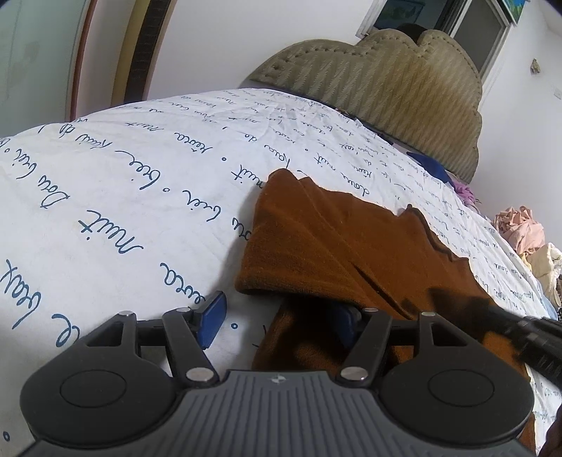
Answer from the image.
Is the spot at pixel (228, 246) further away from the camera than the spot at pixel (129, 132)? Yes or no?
No
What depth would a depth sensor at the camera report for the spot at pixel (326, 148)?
About 39.7 cm
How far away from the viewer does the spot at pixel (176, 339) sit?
About 7.9 cm
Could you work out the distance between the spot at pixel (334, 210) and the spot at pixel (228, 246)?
About 13.4 cm
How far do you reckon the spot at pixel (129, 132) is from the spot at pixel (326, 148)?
About 28.8 cm
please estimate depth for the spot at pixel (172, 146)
About 22.7 cm
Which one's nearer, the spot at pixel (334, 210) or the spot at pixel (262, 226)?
The spot at pixel (262, 226)
